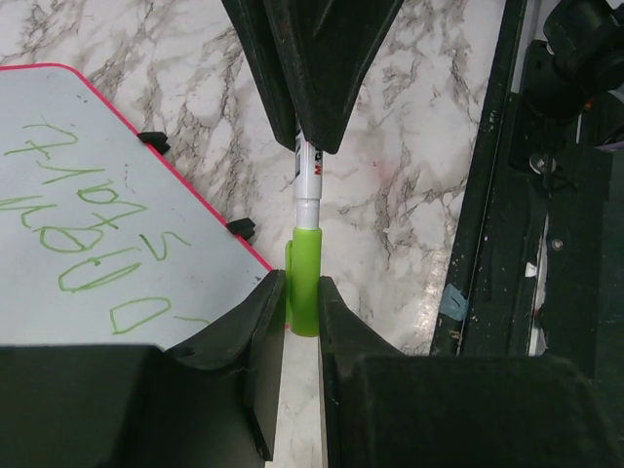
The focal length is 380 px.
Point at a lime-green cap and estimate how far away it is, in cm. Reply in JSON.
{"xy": [304, 248], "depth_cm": 13.9}
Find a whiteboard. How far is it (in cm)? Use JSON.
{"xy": [118, 255], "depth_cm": 32.3}
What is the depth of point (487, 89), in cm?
48.3
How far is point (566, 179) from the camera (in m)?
0.432
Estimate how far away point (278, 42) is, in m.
0.119
